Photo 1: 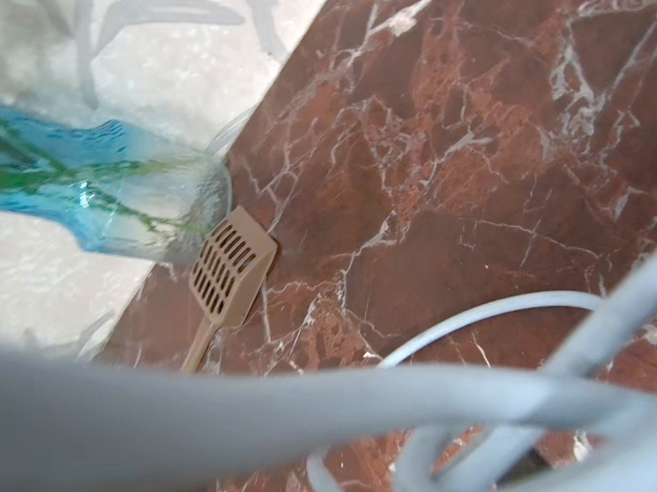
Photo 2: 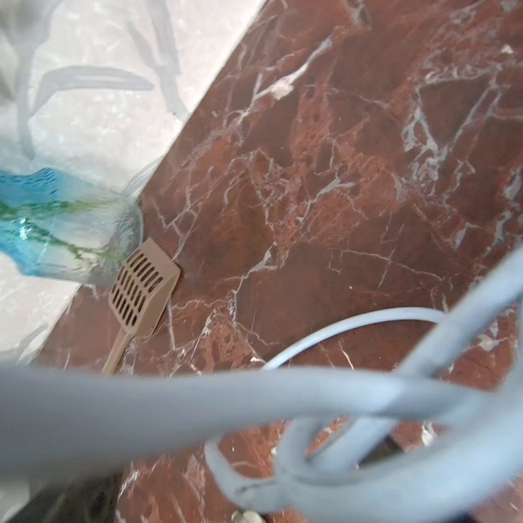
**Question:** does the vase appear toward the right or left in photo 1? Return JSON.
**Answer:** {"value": "left"}

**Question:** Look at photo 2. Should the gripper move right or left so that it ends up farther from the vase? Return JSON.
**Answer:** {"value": "right"}

